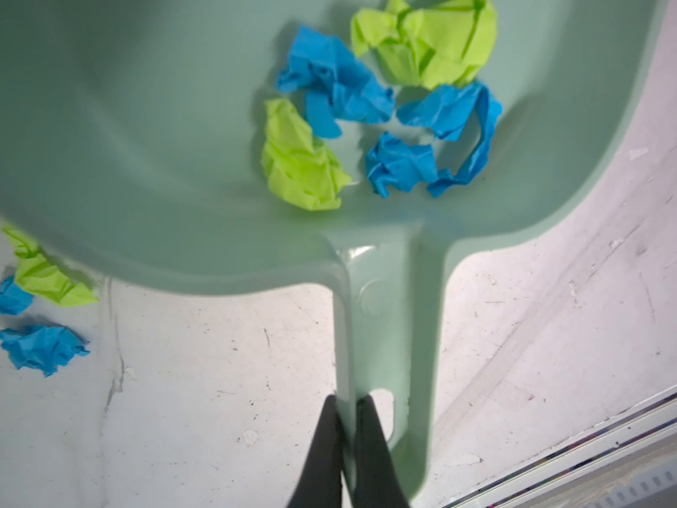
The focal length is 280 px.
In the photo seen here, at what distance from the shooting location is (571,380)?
20.1 cm

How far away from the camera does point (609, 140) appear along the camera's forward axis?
70mm

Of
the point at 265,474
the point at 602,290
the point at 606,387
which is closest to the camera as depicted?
the point at 602,290

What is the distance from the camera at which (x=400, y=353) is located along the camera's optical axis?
0.081 meters

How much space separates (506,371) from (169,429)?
248 millimetres

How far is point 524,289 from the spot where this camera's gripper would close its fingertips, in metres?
0.137

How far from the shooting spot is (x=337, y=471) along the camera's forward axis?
6.7 cm

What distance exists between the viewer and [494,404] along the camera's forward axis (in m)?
0.210

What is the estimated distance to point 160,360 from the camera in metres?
0.190

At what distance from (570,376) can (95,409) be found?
1.106ft

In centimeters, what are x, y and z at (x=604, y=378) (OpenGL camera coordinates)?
(19.4, -8.5, -20.1)

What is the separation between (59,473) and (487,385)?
0.338m

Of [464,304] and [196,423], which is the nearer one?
[464,304]

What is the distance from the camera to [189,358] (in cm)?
19.0

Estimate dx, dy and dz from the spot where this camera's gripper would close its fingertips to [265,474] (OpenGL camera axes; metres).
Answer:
(-0.063, -0.121, -0.147)

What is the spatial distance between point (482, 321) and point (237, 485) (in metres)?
0.237

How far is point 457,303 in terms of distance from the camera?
0.174 metres

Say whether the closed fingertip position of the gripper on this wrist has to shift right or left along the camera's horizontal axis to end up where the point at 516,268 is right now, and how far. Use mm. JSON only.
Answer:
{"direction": "right", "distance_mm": 102}

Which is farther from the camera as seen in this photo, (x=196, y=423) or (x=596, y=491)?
(x=596, y=491)

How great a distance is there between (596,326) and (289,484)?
0.860ft

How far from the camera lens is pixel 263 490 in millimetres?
250

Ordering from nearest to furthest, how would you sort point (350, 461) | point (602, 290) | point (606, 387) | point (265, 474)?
1. point (350, 461)
2. point (602, 290)
3. point (606, 387)
4. point (265, 474)

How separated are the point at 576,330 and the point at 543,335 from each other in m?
0.022

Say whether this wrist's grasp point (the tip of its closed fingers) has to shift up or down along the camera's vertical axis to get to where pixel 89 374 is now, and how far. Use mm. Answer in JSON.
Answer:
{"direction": "down", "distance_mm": 24}

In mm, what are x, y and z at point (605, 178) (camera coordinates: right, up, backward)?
(140, 37, -143)

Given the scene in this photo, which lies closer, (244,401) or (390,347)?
(390,347)

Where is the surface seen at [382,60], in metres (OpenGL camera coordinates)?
(0.011, 0.045, -0.071)
